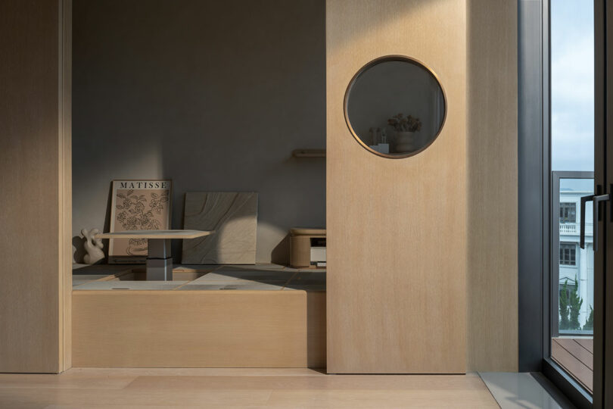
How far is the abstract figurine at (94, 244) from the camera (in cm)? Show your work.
Edge pixels: (91, 229), (94, 264)
Real span ≈ 31.6 cm
Apparent span = sqrt((94 - 91)^2 + (264 - 229)^2) = 35 px
Focal length ≈ 530 px
Distance = focal length * real span / apparent span = 530 * 31.6 / 35 = 478.5 cm
